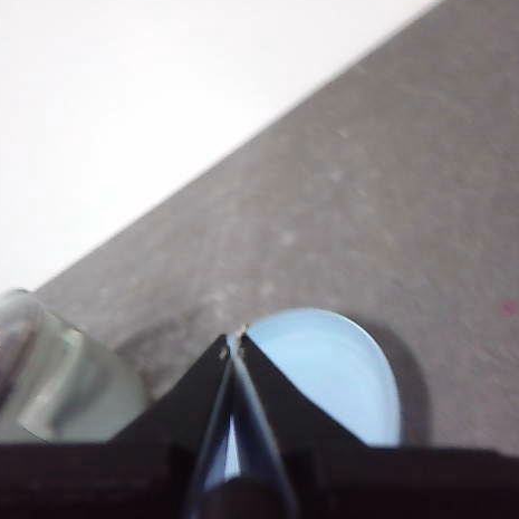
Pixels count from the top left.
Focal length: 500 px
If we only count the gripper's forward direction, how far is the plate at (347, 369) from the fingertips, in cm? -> 16.3 centimetres.
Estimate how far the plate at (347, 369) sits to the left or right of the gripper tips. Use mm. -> 75 millimetres right.
